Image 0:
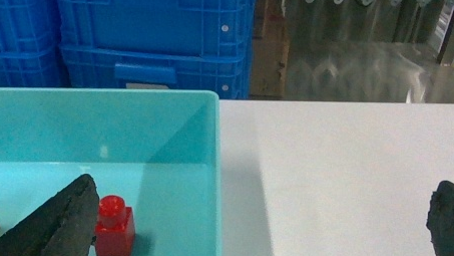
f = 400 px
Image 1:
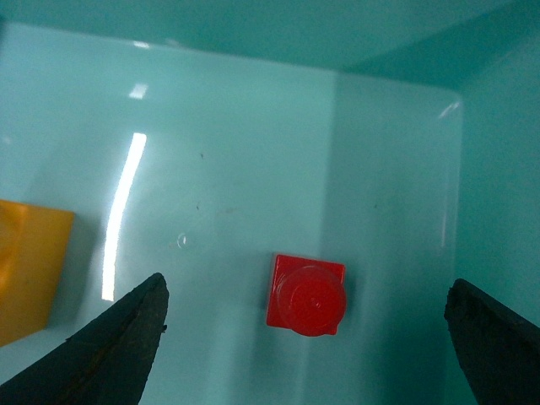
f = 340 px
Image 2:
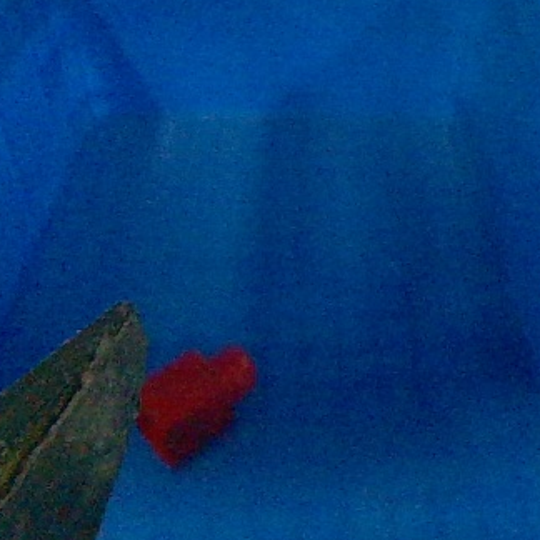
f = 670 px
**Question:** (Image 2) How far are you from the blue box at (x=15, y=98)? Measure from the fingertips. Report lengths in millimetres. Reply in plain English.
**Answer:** From the end effector fingertips to the blue box at (x=15, y=98) it is 367 mm.

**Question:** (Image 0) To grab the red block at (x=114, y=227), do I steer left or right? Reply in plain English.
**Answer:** The lateral correction needed for the red block at (x=114, y=227) is to the left.

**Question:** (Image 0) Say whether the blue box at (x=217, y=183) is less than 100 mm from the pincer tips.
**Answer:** no

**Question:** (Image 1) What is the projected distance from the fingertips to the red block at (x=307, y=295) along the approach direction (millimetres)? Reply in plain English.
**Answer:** Measured along the approach axis, the fingertips are short of the red block at (x=307, y=295) by 22 mm.

